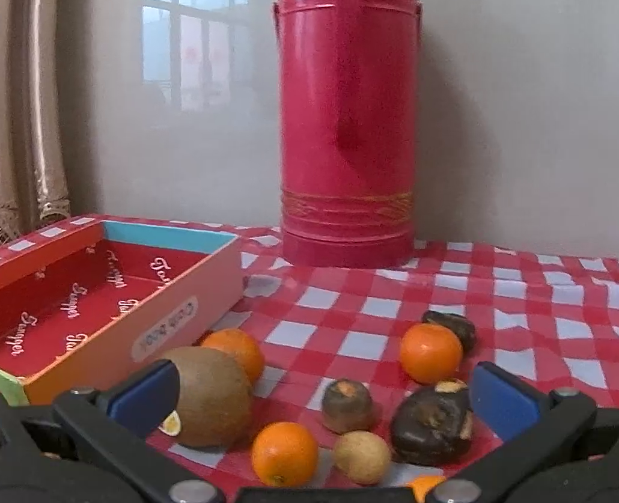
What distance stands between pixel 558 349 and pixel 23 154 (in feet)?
2.70

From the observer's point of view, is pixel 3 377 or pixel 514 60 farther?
pixel 514 60

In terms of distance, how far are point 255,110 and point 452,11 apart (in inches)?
11.61

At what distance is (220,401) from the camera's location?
0.21 meters

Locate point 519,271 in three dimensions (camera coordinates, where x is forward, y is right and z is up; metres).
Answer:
(0.441, 0.223, -0.021)

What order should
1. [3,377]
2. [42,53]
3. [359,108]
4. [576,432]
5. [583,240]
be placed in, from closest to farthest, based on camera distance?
[576,432] → [3,377] → [359,108] → [583,240] → [42,53]

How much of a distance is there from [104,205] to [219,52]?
0.35 m

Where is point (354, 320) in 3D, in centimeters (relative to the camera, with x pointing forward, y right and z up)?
(35.8, 3.6, -5.5)

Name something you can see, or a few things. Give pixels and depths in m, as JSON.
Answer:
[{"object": "brown kiwi", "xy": [213, 403], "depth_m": 0.210}, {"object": "small pale longan", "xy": [362, 457], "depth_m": 0.190}, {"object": "red thermos flask", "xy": [348, 109], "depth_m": 0.372}]

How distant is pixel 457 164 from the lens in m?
0.52

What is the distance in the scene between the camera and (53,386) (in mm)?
190

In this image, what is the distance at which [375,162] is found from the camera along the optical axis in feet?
1.37

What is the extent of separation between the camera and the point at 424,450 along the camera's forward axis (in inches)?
7.87

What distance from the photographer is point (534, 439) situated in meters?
0.07

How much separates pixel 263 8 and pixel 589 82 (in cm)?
43.4

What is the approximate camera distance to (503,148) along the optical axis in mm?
498

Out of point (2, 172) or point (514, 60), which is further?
point (2, 172)

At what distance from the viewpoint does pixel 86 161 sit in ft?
2.41
